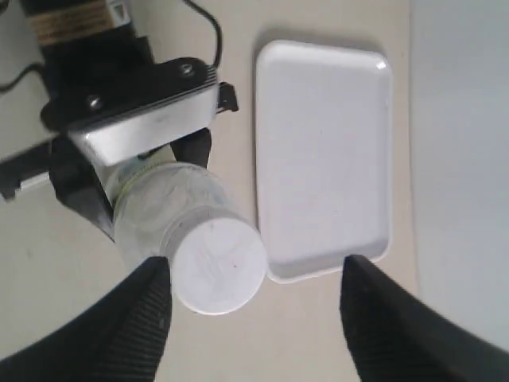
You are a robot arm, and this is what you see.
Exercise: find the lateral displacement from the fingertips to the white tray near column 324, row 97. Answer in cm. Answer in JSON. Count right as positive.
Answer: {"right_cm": 8.5}
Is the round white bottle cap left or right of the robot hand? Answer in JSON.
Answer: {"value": "left"}
